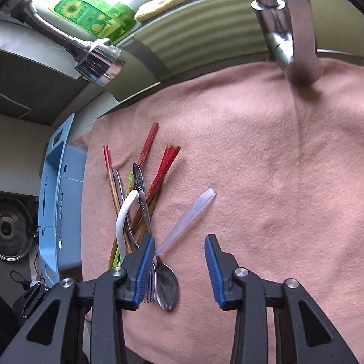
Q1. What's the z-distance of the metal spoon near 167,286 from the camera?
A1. That's 15.8cm.

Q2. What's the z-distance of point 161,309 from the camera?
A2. That's 15.9cm.

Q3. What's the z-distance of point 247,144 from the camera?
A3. That's 14.5cm.

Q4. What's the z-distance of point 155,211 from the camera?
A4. That's 18.7cm.

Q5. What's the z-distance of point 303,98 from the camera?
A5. That's 11.9cm.

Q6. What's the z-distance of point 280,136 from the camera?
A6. That's 12.9cm.

